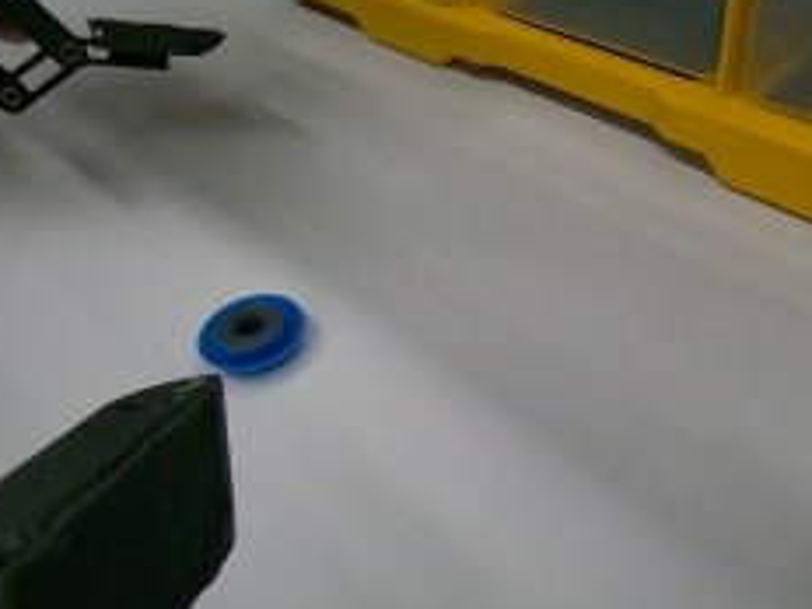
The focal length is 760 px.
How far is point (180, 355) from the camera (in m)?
0.217
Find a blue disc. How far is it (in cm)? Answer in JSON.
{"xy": [250, 334], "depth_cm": 21.7}
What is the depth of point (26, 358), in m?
0.220
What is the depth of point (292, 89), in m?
0.323
